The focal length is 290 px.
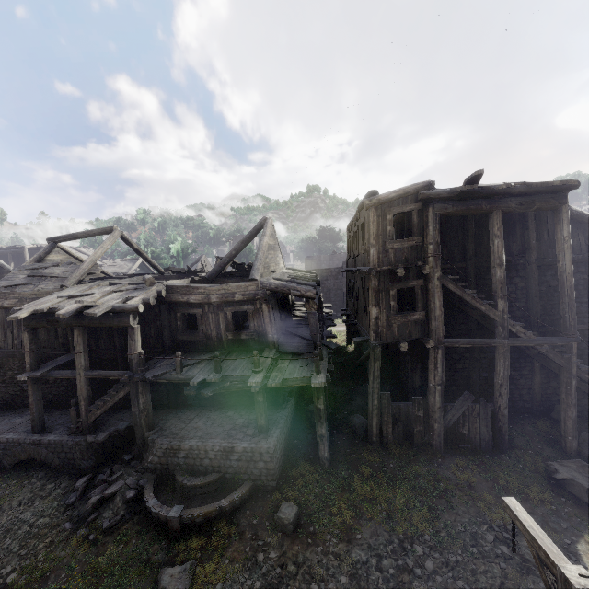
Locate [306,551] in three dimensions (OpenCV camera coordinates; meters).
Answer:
(0.32, 7.23, 8.27)

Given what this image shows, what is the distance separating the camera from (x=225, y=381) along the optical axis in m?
10.9

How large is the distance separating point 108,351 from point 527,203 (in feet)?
60.2

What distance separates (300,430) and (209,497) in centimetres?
437

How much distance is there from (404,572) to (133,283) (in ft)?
53.5

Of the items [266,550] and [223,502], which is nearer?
[266,550]

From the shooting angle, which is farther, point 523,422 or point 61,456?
point 523,422

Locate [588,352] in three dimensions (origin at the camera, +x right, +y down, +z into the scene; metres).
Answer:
(12.58, 2.50, 12.60)

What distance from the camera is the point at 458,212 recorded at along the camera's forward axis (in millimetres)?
10664

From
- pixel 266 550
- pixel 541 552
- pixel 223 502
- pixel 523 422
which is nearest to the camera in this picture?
pixel 541 552

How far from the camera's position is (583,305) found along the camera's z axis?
12.5m

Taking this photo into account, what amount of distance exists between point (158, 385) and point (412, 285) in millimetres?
11958

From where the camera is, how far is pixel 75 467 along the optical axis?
37.4 feet

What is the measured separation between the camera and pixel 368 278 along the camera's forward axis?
1138 centimetres

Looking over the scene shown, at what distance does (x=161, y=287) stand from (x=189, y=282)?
275 cm

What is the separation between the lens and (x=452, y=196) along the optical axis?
10516mm

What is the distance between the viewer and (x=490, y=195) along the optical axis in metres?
10.4

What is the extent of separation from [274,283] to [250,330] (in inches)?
91.6

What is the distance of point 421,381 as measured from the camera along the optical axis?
43.7 ft

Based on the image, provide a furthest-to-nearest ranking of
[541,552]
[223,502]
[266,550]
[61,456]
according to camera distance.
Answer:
[61,456], [223,502], [266,550], [541,552]

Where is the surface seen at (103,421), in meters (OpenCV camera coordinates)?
(-8.39, 5.56, 12.94)

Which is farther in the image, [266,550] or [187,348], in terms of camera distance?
[187,348]

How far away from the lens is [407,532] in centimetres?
858
